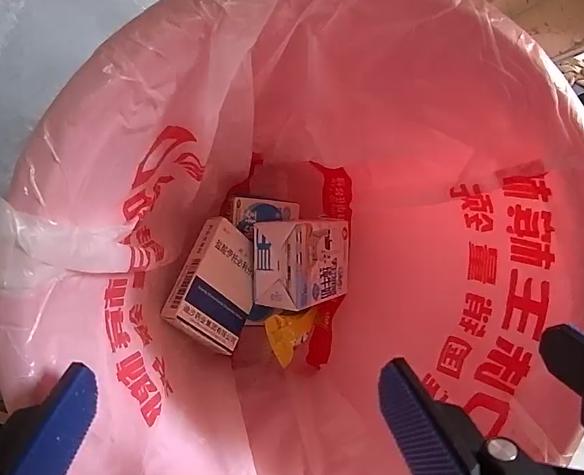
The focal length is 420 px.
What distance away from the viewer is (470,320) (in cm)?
24.5

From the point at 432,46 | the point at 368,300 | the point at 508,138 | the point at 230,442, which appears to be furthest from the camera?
the point at 368,300

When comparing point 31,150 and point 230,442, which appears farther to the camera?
point 230,442

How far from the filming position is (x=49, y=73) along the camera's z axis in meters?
0.334

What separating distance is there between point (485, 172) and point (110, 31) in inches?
13.96

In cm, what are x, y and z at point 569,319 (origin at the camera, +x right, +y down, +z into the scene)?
(14.5, 4.0, 17.9)

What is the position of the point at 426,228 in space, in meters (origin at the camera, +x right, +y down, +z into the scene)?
(0.093, -0.007, 0.279)

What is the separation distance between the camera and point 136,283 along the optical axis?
0.218 m

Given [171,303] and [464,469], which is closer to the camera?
[464,469]

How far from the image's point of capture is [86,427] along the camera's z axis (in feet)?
0.321

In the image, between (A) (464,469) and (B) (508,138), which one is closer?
(A) (464,469)

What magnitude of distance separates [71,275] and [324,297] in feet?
0.773

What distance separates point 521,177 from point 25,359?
0.223 m

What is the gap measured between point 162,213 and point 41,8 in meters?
0.297

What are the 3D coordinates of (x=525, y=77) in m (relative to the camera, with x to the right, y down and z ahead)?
(0.099, -0.067, 0.146)

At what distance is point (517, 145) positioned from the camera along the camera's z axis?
17.9 cm

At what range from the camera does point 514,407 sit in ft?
0.618

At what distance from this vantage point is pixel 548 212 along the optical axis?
186 mm

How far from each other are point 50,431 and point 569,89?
218mm

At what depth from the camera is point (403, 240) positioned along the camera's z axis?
0.305 m

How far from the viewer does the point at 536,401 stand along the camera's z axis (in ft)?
0.586

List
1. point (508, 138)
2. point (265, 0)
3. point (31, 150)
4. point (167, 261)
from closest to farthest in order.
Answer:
point (31, 150)
point (265, 0)
point (508, 138)
point (167, 261)

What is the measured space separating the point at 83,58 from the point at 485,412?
43.4cm
